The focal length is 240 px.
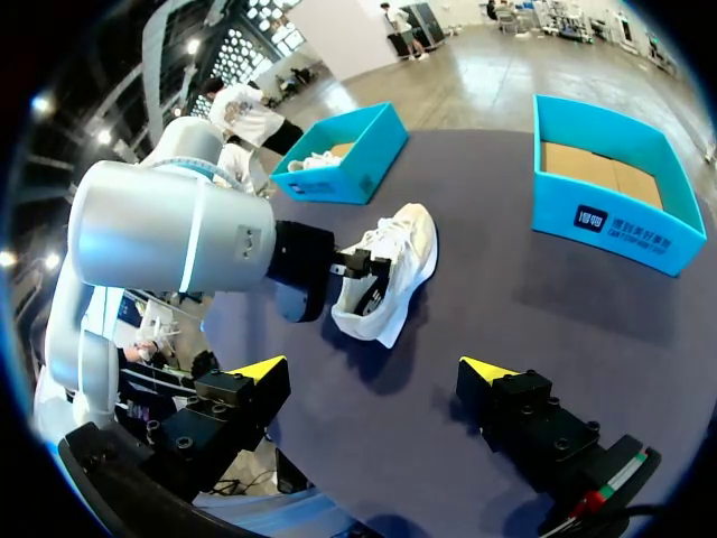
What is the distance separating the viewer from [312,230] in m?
0.245

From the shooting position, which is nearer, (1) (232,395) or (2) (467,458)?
(1) (232,395)

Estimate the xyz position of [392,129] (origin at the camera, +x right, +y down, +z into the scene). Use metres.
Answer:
(0.053, -0.428, 0.595)

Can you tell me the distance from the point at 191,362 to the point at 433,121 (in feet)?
14.221

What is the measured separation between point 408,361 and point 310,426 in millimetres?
252

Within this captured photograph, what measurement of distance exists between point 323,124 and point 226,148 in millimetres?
1702

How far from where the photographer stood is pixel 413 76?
2.876m

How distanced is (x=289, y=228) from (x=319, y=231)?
0.040 meters

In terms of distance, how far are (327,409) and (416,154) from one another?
26.73 inches

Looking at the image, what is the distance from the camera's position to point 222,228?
0.147m

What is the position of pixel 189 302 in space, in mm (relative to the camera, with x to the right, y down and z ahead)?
(-3195, 459, 3147)

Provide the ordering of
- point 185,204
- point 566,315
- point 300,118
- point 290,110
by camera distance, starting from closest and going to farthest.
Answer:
point 185,204, point 566,315, point 300,118, point 290,110

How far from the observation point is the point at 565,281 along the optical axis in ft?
0.980

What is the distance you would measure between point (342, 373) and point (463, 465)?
282 millimetres

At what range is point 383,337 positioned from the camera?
385 mm

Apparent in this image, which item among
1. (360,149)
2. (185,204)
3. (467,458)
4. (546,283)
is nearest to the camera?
(185,204)

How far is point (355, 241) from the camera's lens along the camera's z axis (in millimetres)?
562

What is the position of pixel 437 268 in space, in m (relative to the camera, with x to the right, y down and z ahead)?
(0.118, -0.013, 0.430)

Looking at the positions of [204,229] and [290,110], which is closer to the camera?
[204,229]

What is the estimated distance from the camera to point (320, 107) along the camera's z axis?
3890 mm

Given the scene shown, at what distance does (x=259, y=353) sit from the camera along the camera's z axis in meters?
0.563

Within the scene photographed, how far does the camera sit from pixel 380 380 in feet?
1.270

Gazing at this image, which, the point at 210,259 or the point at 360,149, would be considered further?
the point at 360,149
